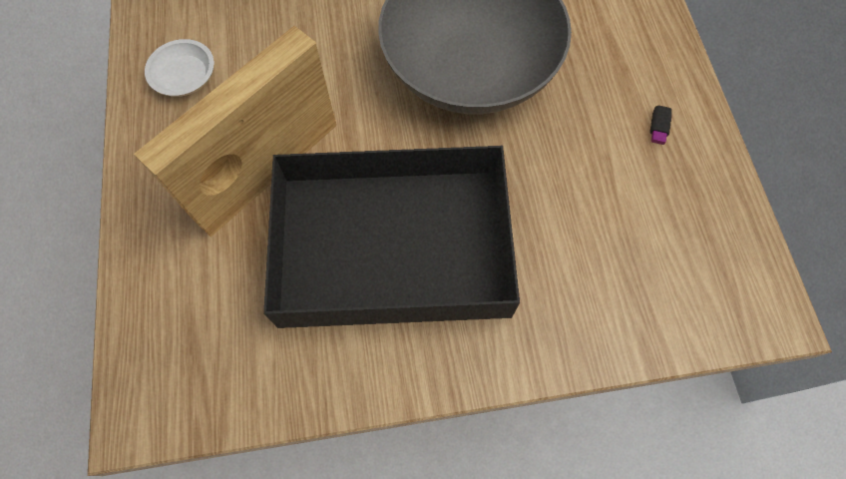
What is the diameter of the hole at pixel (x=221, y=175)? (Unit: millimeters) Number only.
44
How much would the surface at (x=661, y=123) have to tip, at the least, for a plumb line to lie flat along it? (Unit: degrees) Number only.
89
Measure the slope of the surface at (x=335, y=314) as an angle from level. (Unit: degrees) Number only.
89
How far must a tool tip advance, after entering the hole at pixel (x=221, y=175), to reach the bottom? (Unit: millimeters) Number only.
18
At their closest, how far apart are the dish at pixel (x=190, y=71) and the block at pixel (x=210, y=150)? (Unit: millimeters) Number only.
103
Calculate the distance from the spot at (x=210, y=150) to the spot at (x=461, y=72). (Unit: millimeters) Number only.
280
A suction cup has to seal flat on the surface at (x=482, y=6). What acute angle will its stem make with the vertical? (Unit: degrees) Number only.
40
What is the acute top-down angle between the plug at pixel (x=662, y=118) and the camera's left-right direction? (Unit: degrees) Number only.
75
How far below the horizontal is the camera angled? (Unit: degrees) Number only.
68
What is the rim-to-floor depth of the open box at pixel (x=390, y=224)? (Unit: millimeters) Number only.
48
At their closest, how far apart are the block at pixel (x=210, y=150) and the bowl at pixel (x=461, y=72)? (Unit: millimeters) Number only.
64
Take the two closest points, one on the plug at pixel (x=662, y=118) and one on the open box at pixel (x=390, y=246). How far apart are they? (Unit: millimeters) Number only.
159
